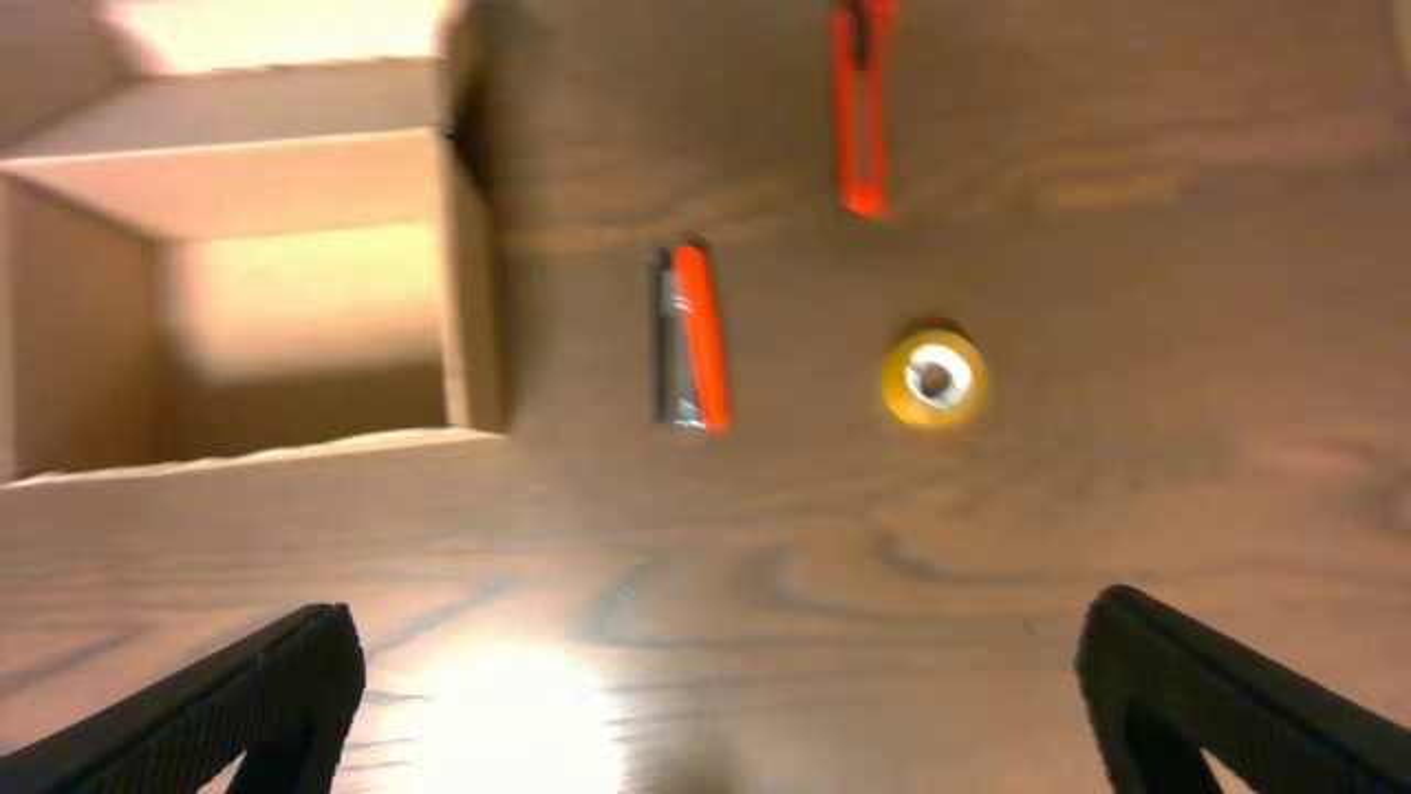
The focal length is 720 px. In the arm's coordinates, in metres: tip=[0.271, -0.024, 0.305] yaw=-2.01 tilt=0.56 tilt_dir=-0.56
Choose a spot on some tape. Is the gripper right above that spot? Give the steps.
Tape: pixel (933, 371)
Going straight down, the gripper lands at: (660, 528)
Offset right in the image ≈ 0.159 m
Offset up in the image ≈ 0.091 m
Image right, in the arm's axes = (cos(yaw), sin(yaw)) = (cos(-2.01), sin(-2.01)) = (-0.425, -0.905)
Image up, in the arm's axes = (-sin(yaw), cos(yaw)) = (0.905, -0.425)
Move = offset right × image right + offset up × image up = 0.159 × (-0.425, -0.905) + 0.091 × (0.905, -0.425) = (0.015, -0.183) m
Target = tip + move = (0.271, -0.024) + (0.015, -0.183) = (0.286, -0.207) m
Length of the move = √(0.015² + (-0.183)²) = 0.184 m
Lined up (within 0.02 m)? 0.184 ≥ 0.02, so no
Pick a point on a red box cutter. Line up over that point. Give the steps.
Red box cutter: pixel (860, 58)
Going straight down, the gripper lands at: (660, 528)
Offset right in the image ≈ 0.119 m
Offset up in the image ≈ 0.285 m
Image right, in the arm's axes = (cos(yaw), sin(yaw)) = (cos(-2.01), sin(-2.01)) = (-0.425, -0.905)
Image up, in the arm's axes = (-sin(yaw), cos(yaw)) = (0.905, -0.425)
Move = offset right × image right + offset up × image up = 0.119 × (-0.425, -0.905) + 0.285 × (0.905, -0.425) = (0.207, -0.229) m
Target = tip + move = (0.271, -0.024) + (0.207, -0.229) = (0.478, -0.253) m
Length of the move = √(0.207² + (-0.229)²) = 0.309 m
Already lined up (within 0.02 m)? 0.309 ≥ 0.02, so no
